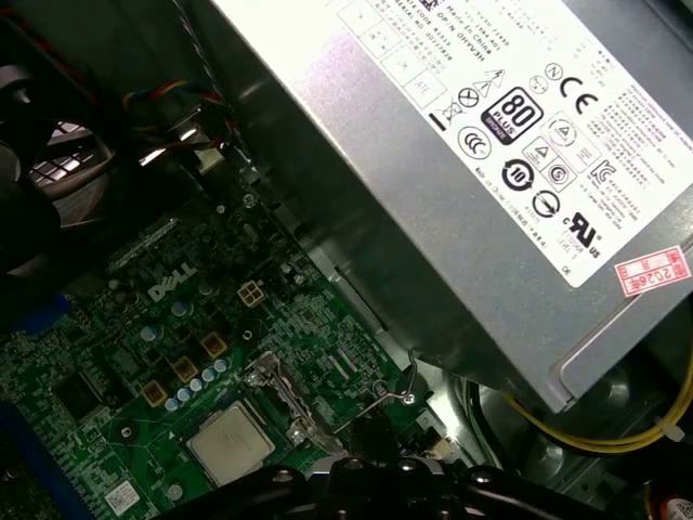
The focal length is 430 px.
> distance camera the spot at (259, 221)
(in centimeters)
22.9 centimeters
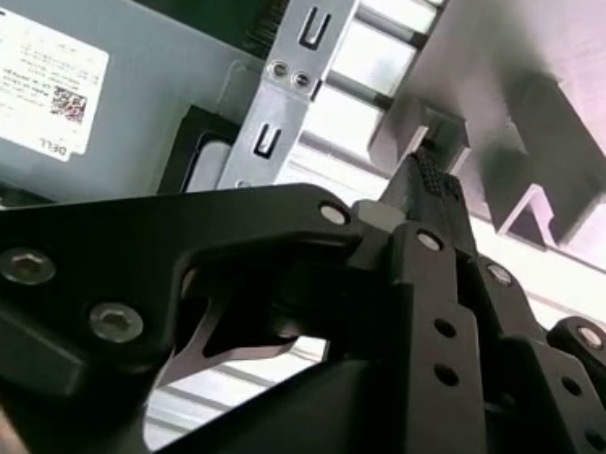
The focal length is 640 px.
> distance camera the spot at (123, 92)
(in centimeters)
20.8 centimeters
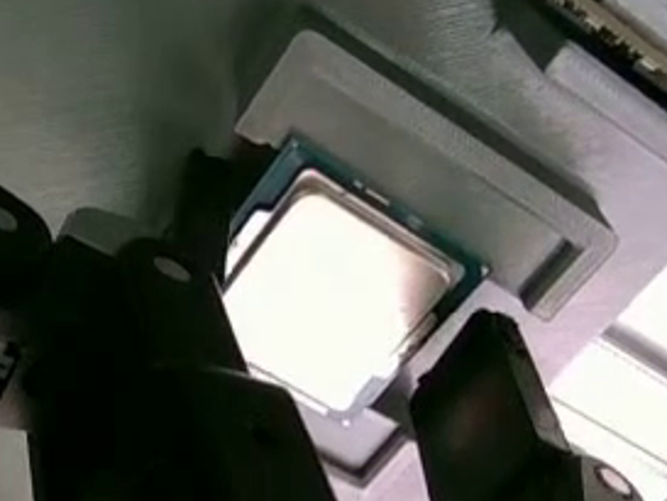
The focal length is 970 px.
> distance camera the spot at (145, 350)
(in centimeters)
9.7 centimeters
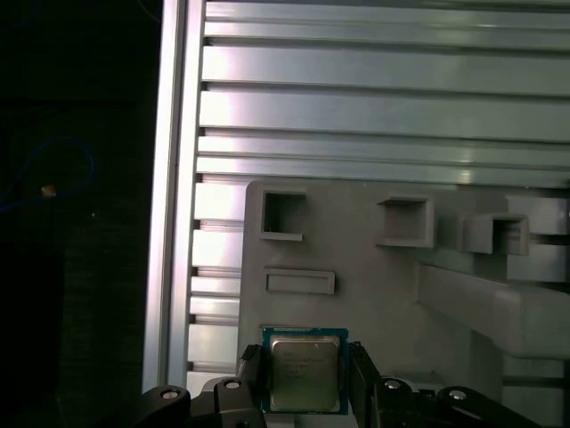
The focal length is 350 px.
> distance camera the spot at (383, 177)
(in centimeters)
29.9 centimeters
